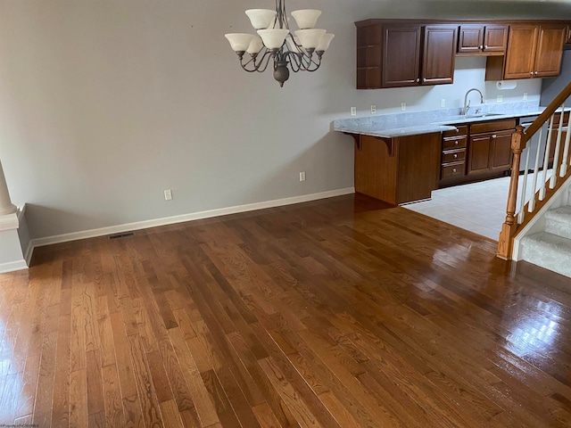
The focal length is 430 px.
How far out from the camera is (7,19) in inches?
152

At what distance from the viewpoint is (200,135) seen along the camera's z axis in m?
4.83

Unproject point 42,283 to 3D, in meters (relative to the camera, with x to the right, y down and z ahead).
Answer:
(-1.98, 0.57, 3.52)

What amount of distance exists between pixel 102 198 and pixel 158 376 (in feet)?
9.07

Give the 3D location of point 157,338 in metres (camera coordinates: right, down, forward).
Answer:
(-0.80, 0.78, 2.71)

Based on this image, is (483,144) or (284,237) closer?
(284,237)

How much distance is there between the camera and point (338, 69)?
535cm

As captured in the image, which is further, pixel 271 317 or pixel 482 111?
pixel 482 111

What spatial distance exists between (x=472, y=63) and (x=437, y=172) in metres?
2.10

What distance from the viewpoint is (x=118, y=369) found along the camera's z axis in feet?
7.95

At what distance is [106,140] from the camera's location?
4.45 metres

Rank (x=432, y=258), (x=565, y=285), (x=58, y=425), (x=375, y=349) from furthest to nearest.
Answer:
(x=432, y=258) → (x=565, y=285) → (x=375, y=349) → (x=58, y=425)

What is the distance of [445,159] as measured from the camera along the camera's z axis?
573cm

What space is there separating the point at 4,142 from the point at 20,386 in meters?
2.71

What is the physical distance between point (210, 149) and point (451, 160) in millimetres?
3195

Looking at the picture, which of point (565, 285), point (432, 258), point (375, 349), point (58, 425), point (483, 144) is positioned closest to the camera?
point (58, 425)

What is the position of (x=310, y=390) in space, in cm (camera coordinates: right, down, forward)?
(12, 90, 220)

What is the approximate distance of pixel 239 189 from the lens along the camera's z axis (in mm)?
5199

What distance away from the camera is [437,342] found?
2545mm

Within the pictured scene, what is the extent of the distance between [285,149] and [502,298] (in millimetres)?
3079

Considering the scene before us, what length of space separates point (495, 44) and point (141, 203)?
16.8ft

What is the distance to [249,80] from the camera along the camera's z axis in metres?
4.91

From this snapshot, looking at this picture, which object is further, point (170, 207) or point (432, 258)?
point (170, 207)
